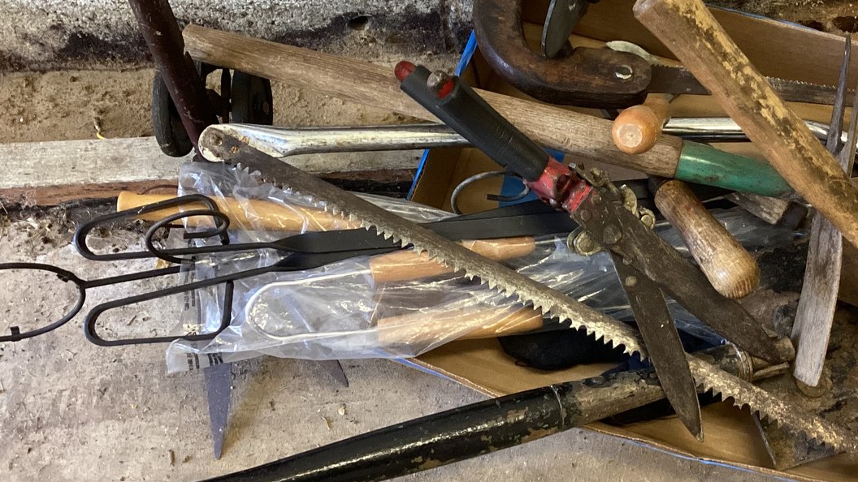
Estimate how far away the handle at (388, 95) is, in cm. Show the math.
Endpoints: (184, 38), (676, 160)
Actual size ≈ 39.1 cm
Size in pixels = √((676 − 184)² + (160 − 38)²) = 507 px
Focal length ≈ 1100 px
Distance = focal length × actual size / size in pixels = 1100 × 39.1 / 507 = 84.8 cm
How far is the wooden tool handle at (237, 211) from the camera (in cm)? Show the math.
Endpoints: (116, 203), (360, 224)
Actual size ≈ 18.9 cm
Size in pixels = √((360 − 116)² + (224 − 203)²) = 245 px
Distance = focal length × actual size / size in pixels = 1100 × 18.9 / 245 = 84.9 cm
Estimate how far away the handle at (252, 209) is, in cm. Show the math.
Endpoints: (116, 200), (359, 226)
Actual size ≈ 18.8 cm
Size in pixels = √((359 − 116)² + (226 − 200)²) = 244 px
Distance = focal length × actual size / size in pixels = 1100 × 18.8 / 244 = 84.8 cm
